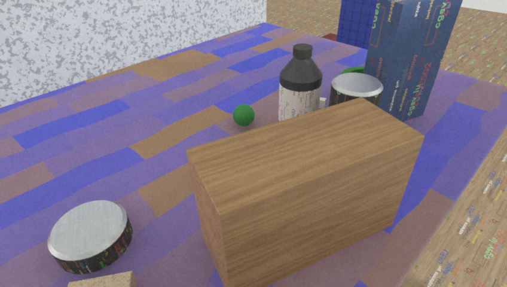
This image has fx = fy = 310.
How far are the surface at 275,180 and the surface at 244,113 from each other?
0.300 m.
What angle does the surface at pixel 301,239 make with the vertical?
0°.
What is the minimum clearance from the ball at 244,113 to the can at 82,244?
0.245 m.
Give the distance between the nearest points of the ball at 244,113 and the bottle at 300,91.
0.043 m.
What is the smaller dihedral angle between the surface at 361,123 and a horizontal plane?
0°.
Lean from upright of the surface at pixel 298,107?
0°.
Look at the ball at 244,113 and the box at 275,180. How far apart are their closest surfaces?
0.184 m.
